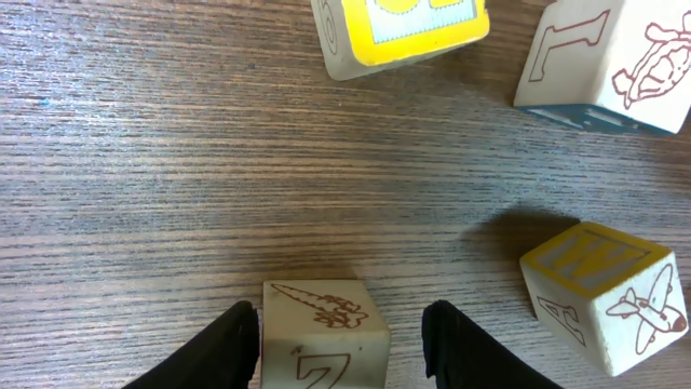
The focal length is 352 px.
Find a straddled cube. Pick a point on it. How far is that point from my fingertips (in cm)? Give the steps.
Where the fingertips would meet: at (344, 319), depth ≈ 9.5 cm
Straddled cube: at (322, 347), depth ≈ 8.0 cm
Ahead = object depth − fingertip depth = 8.0 − 9.5 = -1.5 cm
Right of the fingertips ≈ -0.5 cm
Down from the fingertips ≈ 0.1 cm
Straight-line distance = √(ahead² + right² + down²) = √((-1.5)² + (-0.5)² + 0.1²) = 1.6 cm
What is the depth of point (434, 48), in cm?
7.0
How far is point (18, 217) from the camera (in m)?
0.090
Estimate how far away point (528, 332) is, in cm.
13.4
